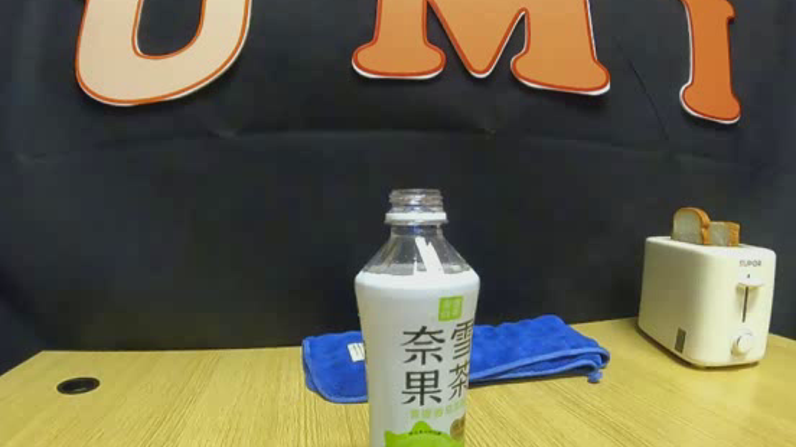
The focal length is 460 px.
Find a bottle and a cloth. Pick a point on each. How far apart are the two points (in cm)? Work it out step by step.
Bottle: at (416, 283), depth ≈ 18.5 cm
Cloth: at (531, 348), depth ≈ 49.8 cm
Gap across the image ≈ 17.7 cm
Depth gap = 49.8 - 18.5 = 31.3 cm
Straight-line distance = √(gap across the image² + depth gap²) = √(17.7² + 31.3²) = 36.0 cm
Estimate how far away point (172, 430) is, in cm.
36.0
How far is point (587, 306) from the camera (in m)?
0.648
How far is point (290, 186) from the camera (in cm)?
54.7
